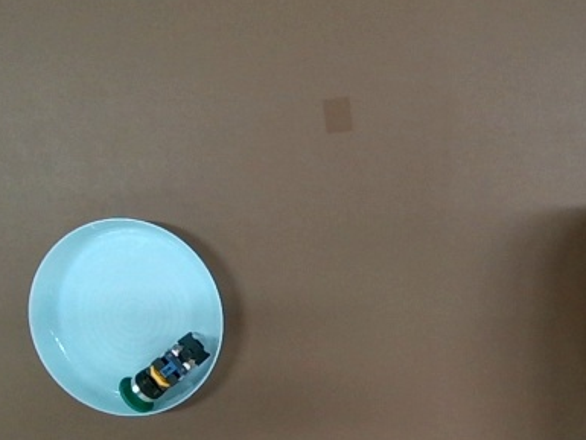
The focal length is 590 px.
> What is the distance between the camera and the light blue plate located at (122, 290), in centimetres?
55.6 cm
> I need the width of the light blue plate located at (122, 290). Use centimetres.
18.4 cm
